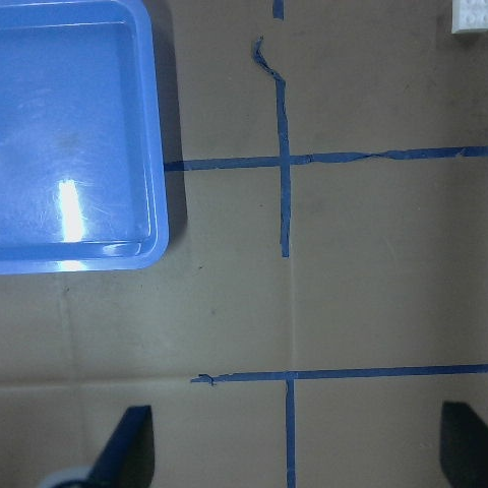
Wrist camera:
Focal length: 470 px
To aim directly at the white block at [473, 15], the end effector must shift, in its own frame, up.
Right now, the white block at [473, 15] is 0.419 m from the gripper tips.
